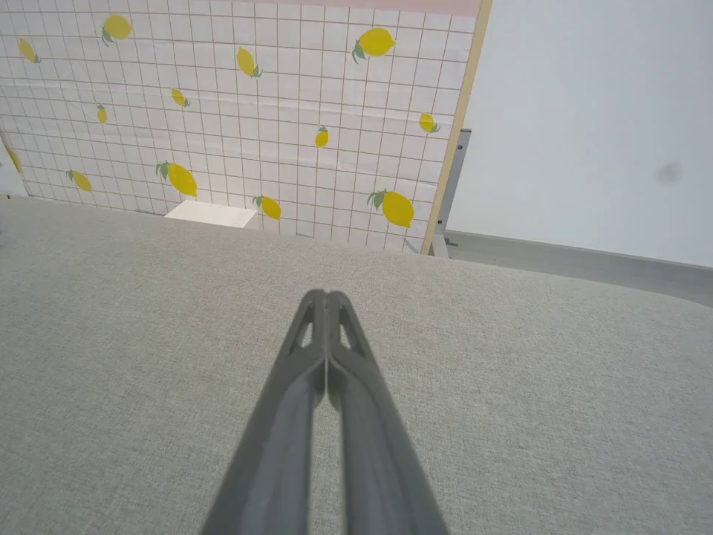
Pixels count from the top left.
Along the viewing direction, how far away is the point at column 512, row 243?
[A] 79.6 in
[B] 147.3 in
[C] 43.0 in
[C]
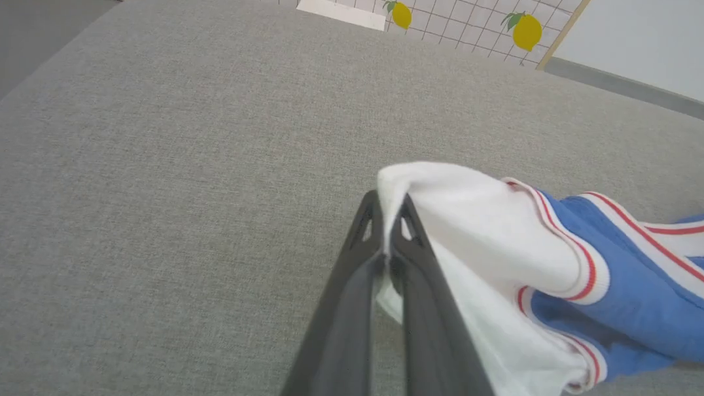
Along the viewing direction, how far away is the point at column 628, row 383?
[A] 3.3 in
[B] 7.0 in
[B]
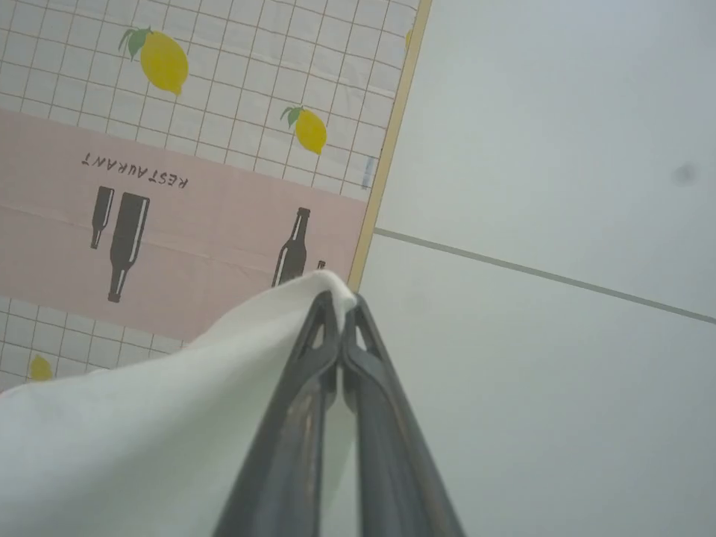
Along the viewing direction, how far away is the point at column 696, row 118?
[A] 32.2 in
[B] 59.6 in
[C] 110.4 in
[A]
